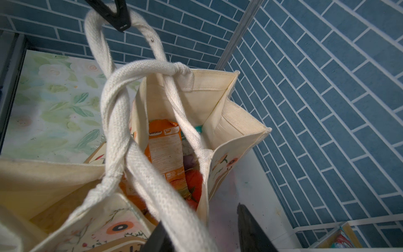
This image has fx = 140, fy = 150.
[request] Which one's further back, the strap located at <174, 207> or the orange packet located at <164, 148>?
[reply] orange packet
[request] Is the point at <312, 76> less than 30 centimeters from the camera?
[reply] No
[request] What's the z-distance of the point at <326, 110> from the camera? I need it in cm. Digits only.
[reply] 43.2
[request] Estimate the camera's range to the point at <356, 100>. I need it in cm. Digits only.
[reply] 37.8
[request] Farther one, the point at <354, 53> or the point at <107, 170>?
[reply] point at <354, 53>
[request] the depth at the point at <351, 129>? I need it in cm. Digits only.
[reply] 38.9
